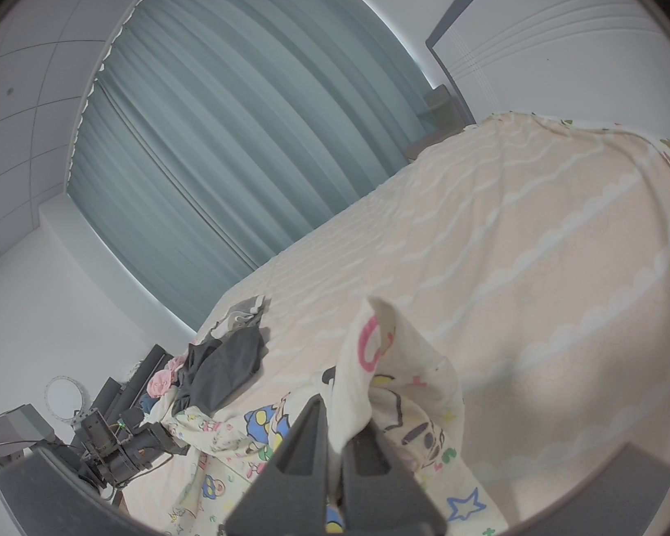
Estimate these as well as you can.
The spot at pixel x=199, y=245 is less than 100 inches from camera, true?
yes
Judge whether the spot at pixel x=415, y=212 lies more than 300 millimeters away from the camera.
yes
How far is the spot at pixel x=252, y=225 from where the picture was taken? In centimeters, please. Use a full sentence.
The depth of the spot at pixel x=252, y=225 is 151.9 centimeters.
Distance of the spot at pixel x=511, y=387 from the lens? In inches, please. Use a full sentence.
Along the camera's viewing axis, the spot at pixel x=511, y=387 is 4.7 inches out.
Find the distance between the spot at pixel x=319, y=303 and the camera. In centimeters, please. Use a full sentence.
Along the camera's viewing axis, the spot at pixel x=319, y=303 is 49.1 centimeters out.
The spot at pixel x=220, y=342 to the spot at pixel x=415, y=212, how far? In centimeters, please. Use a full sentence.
In the real scene, the spot at pixel x=220, y=342 and the spot at pixel x=415, y=212 are separated by 62.3 centimeters, point to point.
